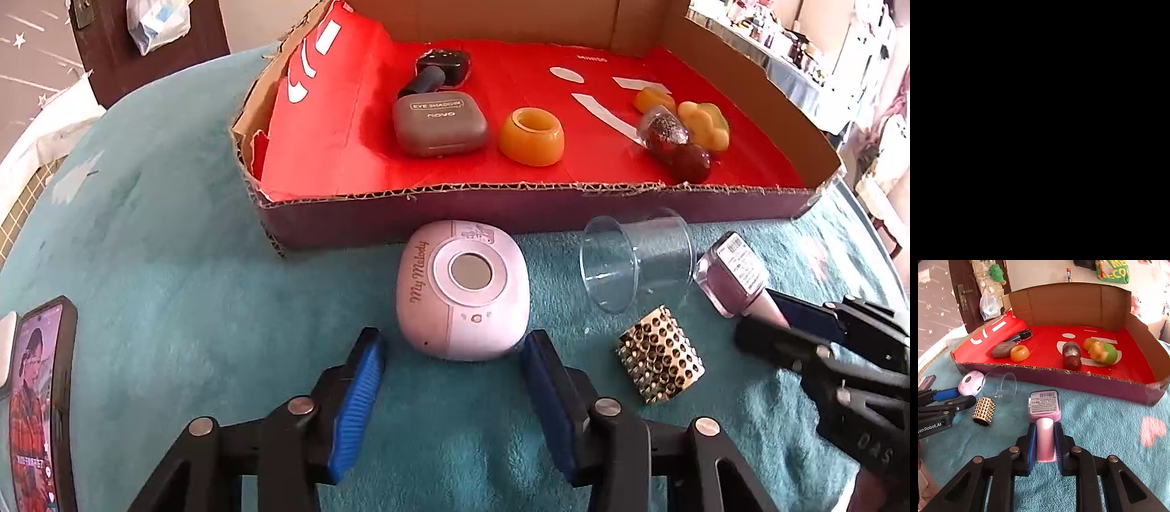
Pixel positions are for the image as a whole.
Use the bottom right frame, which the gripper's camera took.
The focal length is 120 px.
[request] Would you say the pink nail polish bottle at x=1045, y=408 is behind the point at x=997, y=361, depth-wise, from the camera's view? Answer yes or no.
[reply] No.
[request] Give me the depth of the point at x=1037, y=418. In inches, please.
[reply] Approximately 4.5 in.
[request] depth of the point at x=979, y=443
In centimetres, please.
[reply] Approximately 11.9 cm.
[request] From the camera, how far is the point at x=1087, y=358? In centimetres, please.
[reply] Approximately 20.1 cm.
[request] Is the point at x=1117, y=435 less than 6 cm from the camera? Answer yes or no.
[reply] No.
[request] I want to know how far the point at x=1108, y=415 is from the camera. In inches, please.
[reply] Approximately 4.9 in.
